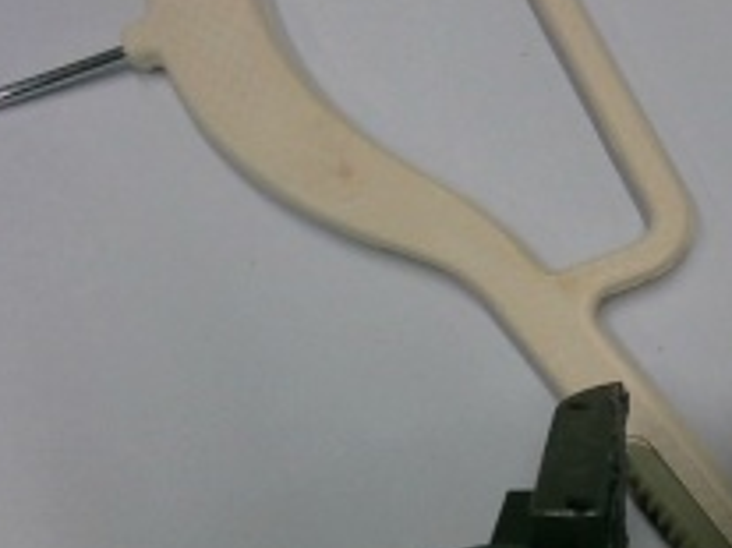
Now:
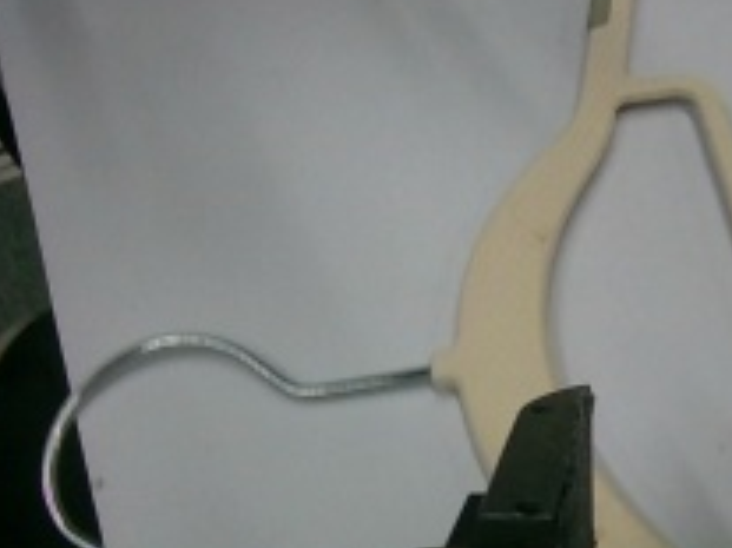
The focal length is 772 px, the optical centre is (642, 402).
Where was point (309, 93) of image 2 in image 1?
out of view
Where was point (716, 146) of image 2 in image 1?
out of view
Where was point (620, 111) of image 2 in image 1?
out of view
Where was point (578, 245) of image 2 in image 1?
out of view
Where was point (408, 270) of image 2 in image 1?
out of view
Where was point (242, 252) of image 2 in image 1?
out of view
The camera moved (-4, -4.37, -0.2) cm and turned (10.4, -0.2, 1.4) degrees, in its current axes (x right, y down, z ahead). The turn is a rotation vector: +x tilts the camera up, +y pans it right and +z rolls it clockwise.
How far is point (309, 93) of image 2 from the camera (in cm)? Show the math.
Match in image 1: out of view, so can't triangulate
Depth by eye ≈ 20.1 cm
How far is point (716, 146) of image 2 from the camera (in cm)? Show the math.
Match in image 1: out of view, so can't triangulate
Depth by eye ≈ 18.9 cm
